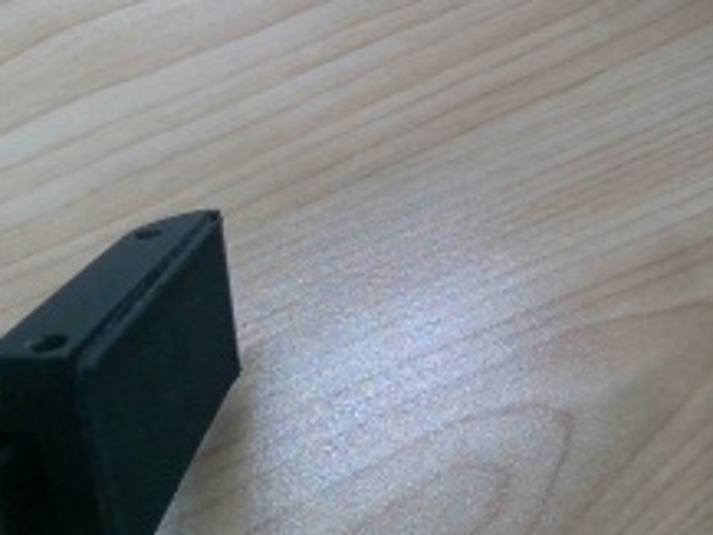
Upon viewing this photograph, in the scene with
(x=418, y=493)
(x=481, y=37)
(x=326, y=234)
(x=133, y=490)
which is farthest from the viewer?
(x=481, y=37)

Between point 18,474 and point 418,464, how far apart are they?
0.179 ft

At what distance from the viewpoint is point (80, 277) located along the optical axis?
0.273 ft

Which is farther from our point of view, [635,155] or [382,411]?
[635,155]

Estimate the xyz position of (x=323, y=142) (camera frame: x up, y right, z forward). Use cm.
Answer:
(2.3, -0.6, 13.7)

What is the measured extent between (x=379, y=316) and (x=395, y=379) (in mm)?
11

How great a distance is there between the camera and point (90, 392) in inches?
2.70

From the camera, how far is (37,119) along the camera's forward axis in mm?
140

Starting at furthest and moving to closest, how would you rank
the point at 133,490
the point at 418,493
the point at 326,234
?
the point at 326,234 > the point at 418,493 > the point at 133,490

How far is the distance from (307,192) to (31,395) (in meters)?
0.070

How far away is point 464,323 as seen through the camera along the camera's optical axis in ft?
0.385

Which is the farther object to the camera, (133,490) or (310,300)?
(310,300)

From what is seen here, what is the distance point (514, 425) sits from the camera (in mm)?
108

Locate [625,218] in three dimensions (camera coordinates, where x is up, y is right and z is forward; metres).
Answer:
(0.009, 0.050, 0.127)

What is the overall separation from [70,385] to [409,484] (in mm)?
53

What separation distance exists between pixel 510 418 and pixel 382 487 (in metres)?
0.022

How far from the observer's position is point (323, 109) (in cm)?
14.1

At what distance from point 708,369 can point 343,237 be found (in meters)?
0.066

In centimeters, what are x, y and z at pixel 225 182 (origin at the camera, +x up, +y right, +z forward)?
(1.5, -2.3, 13.3)

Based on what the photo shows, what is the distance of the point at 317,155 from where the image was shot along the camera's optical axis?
0.135m

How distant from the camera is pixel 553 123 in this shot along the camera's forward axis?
13.9cm

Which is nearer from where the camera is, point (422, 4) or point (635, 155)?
point (635, 155)

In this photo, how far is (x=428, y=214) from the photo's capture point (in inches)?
5.05
